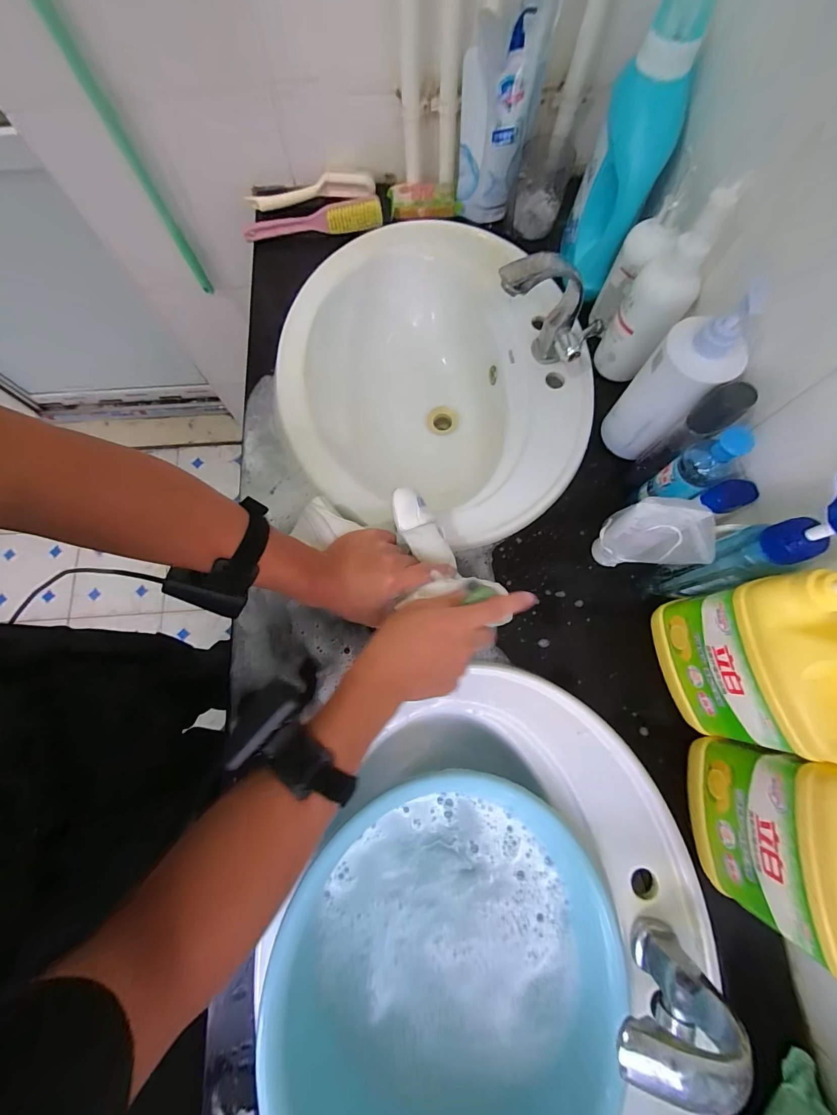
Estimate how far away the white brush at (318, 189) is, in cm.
67.0
